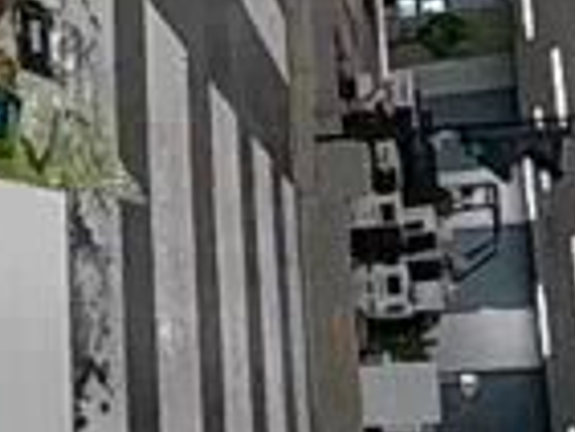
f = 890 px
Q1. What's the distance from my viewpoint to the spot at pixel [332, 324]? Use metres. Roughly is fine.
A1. 7.41 m

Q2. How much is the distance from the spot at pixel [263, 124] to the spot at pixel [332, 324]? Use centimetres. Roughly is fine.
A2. 238 cm

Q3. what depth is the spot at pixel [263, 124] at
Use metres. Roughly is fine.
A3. 5.62 m

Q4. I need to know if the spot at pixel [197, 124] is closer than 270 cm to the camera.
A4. No

